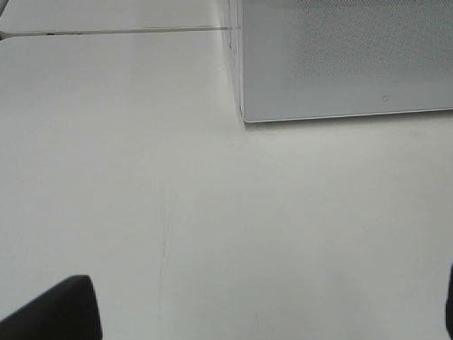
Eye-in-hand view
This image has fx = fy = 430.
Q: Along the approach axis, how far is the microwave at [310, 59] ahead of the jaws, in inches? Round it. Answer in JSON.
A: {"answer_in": 15}
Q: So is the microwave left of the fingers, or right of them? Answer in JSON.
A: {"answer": "right"}
